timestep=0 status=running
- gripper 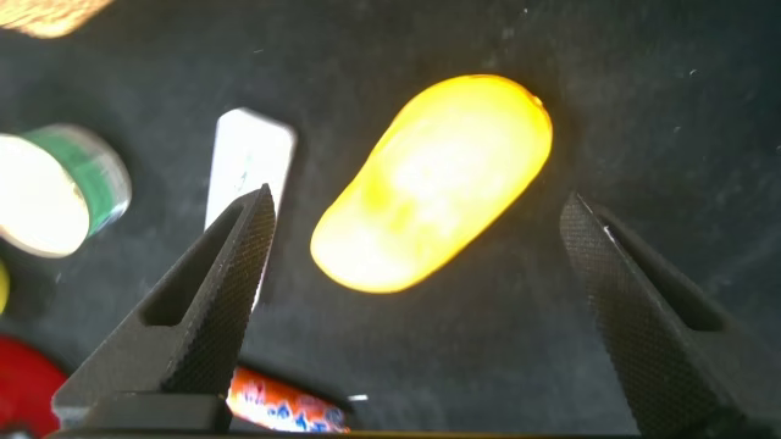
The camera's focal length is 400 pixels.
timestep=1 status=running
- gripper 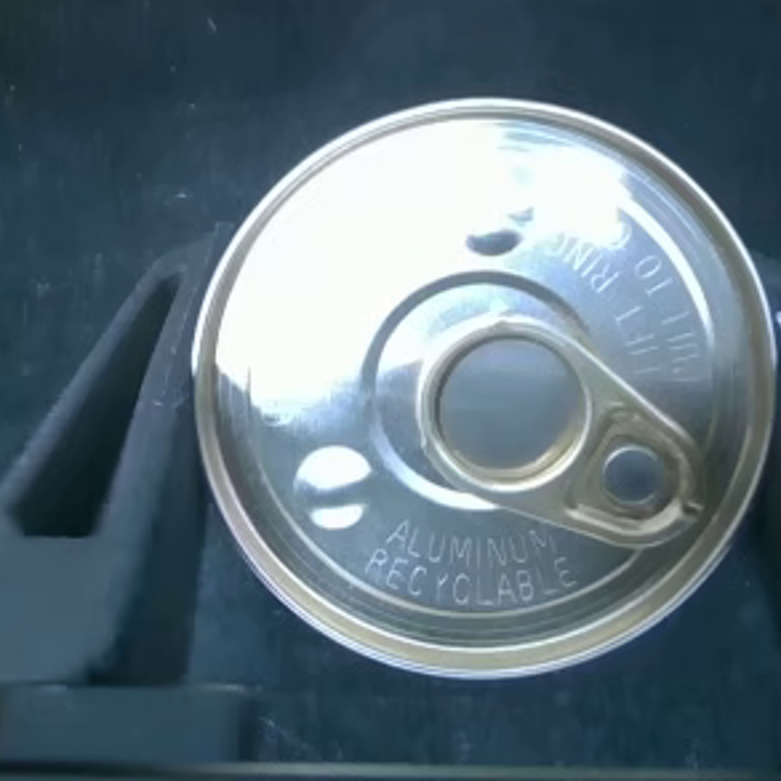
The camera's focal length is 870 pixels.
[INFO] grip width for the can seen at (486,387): 7 cm
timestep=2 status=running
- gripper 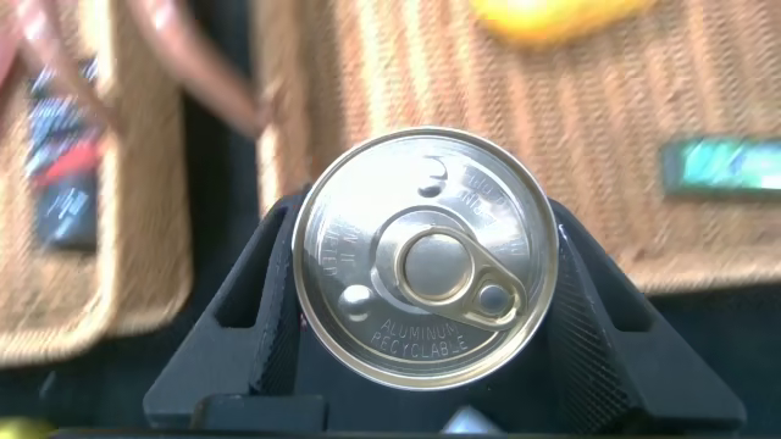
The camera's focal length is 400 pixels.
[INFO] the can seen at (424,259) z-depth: 10 cm
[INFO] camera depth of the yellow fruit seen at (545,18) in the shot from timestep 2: 20 cm
